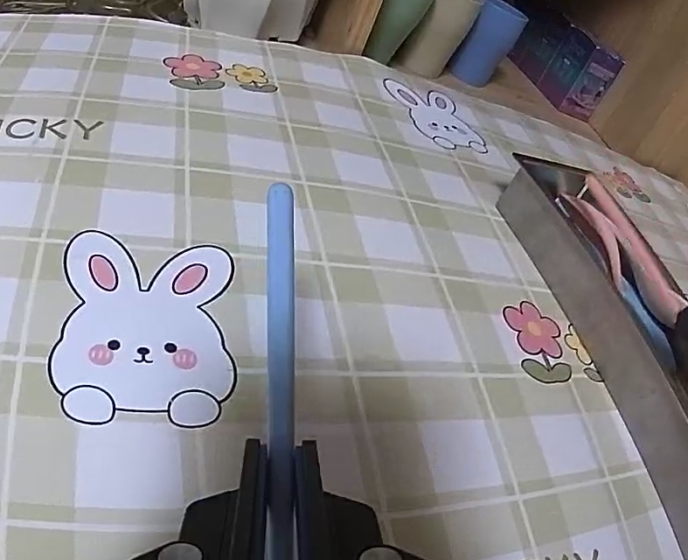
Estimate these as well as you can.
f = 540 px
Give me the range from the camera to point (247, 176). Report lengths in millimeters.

284

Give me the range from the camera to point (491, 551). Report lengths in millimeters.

186

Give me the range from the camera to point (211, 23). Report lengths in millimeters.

443

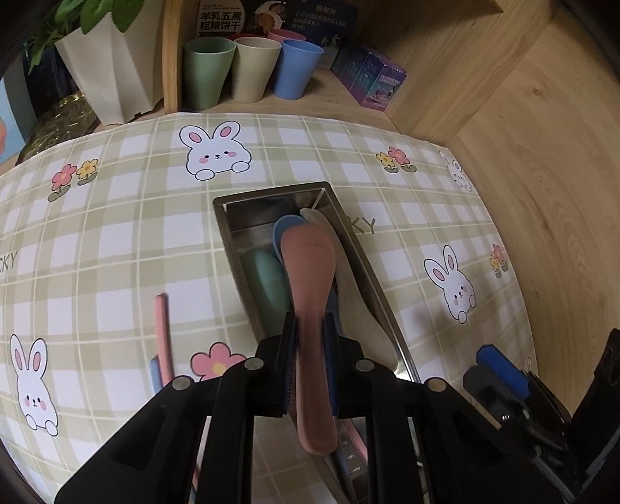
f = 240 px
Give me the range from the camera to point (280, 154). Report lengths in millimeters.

249

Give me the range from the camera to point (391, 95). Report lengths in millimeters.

396

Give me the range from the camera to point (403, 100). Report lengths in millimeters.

380

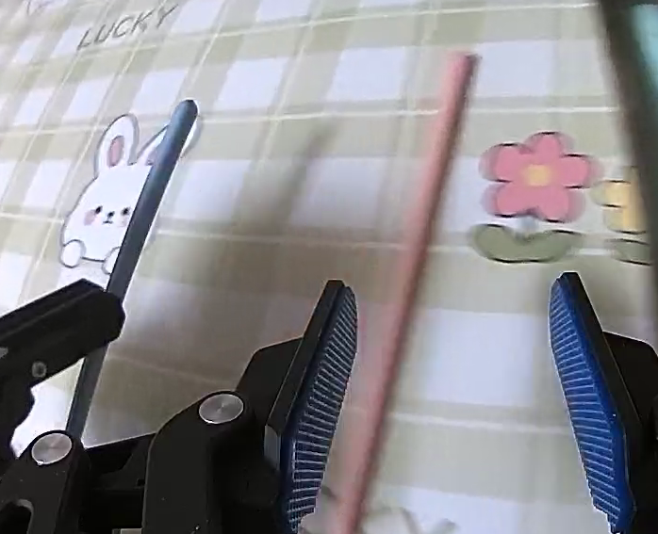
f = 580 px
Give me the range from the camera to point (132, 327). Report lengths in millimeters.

250

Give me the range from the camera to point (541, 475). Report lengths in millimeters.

163

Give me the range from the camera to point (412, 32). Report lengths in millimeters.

256

